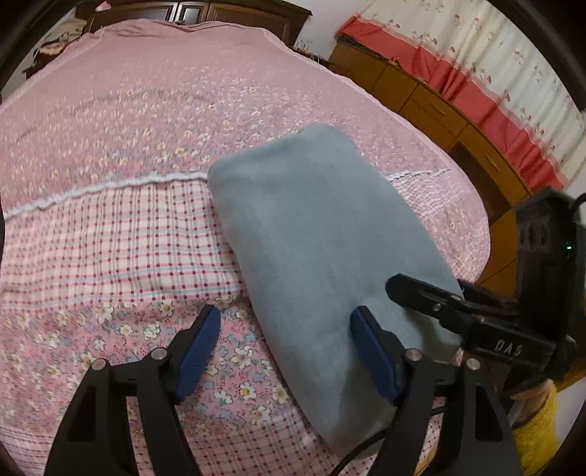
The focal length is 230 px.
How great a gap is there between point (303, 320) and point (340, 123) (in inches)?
13.15

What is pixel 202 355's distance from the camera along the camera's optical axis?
8.3 centimetres

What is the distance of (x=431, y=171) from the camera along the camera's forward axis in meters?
0.369

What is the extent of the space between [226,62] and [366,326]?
585 millimetres

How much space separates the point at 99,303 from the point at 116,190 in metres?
0.080

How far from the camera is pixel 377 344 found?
80 mm

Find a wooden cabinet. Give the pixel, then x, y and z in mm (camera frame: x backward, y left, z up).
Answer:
(421, 95), at (-1126, -1016, 1126)

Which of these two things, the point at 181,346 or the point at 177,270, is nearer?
the point at 181,346

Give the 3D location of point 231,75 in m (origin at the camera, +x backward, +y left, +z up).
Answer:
(-0.312, 0.093, 0.315)

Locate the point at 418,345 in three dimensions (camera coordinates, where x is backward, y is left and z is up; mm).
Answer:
(-101, -77, -55)

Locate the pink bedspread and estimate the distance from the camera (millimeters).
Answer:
[121, 238], 105 millimeters

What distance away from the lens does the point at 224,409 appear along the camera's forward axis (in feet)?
0.268

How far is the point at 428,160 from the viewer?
1.340 ft

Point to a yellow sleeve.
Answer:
(538, 431)

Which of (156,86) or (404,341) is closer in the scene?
(404,341)

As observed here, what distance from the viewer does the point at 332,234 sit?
121 mm

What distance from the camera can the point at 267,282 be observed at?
4.18 inches

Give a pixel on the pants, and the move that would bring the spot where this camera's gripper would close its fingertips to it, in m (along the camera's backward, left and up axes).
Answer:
[314, 234], offset (0.012, -0.017, 0.042)

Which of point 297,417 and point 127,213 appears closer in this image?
point 297,417

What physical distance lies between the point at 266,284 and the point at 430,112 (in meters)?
1.765

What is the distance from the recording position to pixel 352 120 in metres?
0.357
